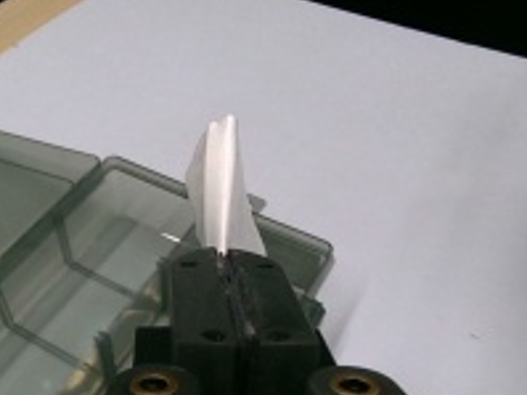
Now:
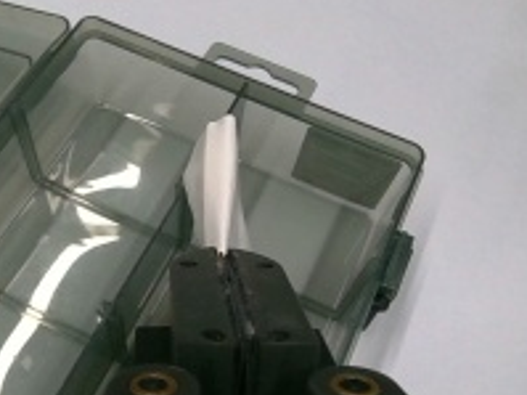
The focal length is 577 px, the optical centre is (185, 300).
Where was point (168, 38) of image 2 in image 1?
[173, 173]
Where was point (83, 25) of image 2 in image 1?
[108, 161]
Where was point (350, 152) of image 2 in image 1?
[287, 248]
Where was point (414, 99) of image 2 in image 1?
[351, 219]
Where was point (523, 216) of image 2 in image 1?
[428, 303]
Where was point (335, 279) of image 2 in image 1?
hidden
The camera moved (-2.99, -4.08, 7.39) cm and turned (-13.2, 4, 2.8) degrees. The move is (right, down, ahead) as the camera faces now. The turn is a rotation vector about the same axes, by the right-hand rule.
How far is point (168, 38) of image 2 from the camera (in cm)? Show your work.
In image 1: (173, 173)
Lens distortion: small
With the camera's turn undone = (173, 173) rotated by (13.2, -4, -2.8) degrees = (120, 24)
Disparity in x = 120 − 168 = -48 px
Pixels from centre = 120 − 185 = -65 px
Depth = (focal length × move right − pixels from centre × move ahead) ÷ disparity = (577 × (-2.99) − (-65) × 7.39) ÷ (-48) = (-1725.23 − (-480.35)) ÷ (-48) = -1244.88 ÷ (-48) = 25.9 cm
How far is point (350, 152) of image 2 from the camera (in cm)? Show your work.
In image 1: (287, 248)
Lens distortion: small
With the camera's turn undone = (287, 248) rotated by (13.2, -4, -2.8) degrees = (244, 106)
Disparity in x = 244 − 350 = -106 px
Pixels from centre = 244 − 185 = 59 px
Depth = (focal length × move right − pixels from centre × move ahead) ÷ disparity = (577 × (-2.99) − 59 × 7.39) ÷ (-106) = (-1725.23 − 436.01) ÷ (-106) = -2161.24 ÷ (-106) = 20.4 cm
